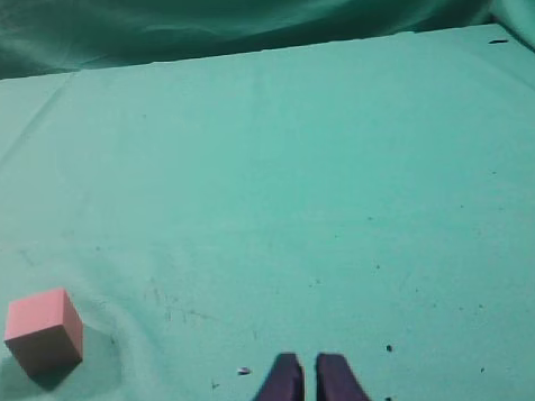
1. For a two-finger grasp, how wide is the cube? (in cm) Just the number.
4.2
